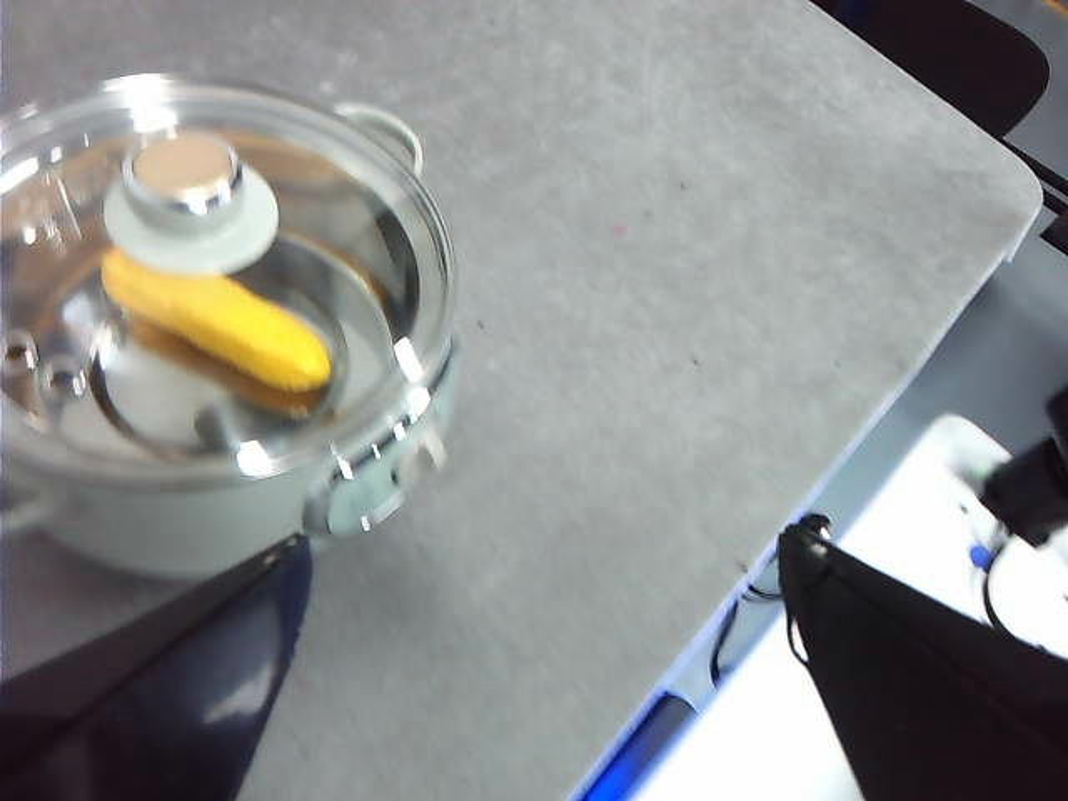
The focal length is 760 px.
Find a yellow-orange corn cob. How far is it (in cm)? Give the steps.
Location: (217, 321)
Endpoints: (199, 349), (234, 283)
Apparent size = sqrt((234 - 199)**2 + (349 - 283)**2) = 75 px
Real size ~ 4.3 cm
Distance from the camera = focal length * real size / apparent size = 760 * 4.3 / 75 = 43.6 cm
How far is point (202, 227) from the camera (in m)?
0.323
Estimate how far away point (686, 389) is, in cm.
56.6
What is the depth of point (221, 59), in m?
0.624
